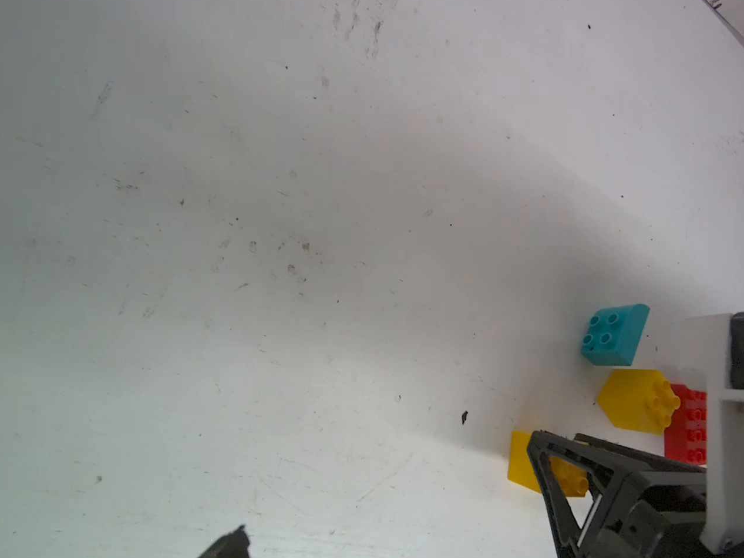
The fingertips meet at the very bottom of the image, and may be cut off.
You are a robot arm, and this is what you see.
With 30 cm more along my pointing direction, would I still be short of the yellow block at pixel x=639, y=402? no
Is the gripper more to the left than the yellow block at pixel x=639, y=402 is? yes
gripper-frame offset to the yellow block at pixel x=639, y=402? right: 15.8 cm, down: 8.4 cm, forward: 16.9 cm
